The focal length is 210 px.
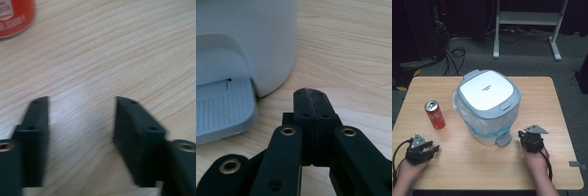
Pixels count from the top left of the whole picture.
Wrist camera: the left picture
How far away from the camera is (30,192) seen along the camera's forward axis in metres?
0.093

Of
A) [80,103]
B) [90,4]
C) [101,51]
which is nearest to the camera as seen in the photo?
[80,103]

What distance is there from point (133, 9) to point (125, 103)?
114 millimetres

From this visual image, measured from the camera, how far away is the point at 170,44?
159mm

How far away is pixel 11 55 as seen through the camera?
0.435ft

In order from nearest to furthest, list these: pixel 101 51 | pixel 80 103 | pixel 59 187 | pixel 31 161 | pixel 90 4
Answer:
1. pixel 31 161
2. pixel 59 187
3. pixel 80 103
4. pixel 101 51
5. pixel 90 4

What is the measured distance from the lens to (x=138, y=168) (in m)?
0.077

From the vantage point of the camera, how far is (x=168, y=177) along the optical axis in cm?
7.2

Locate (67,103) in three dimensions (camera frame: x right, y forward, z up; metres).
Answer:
(-0.018, 0.121, -0.004)

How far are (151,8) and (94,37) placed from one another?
0.060 m

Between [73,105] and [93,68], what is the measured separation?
1.24 inches

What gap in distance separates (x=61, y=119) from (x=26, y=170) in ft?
0.154

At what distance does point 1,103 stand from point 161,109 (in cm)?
9.5

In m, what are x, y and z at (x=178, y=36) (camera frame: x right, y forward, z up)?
(0.059, 0.165, 0.046)

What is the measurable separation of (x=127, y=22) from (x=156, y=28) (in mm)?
22

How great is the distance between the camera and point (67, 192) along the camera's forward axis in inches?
3.80

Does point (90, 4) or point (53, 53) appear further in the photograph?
point (90, 4)

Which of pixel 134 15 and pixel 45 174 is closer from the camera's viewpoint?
pixel 45 174

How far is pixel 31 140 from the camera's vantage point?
0.069m

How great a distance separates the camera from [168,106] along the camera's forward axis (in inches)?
5.16

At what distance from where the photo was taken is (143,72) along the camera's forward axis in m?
0.142

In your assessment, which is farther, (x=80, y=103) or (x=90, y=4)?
(x=90, y=4)

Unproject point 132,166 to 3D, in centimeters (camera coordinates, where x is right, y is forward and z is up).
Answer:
(1.3, 8.1, -2.6)
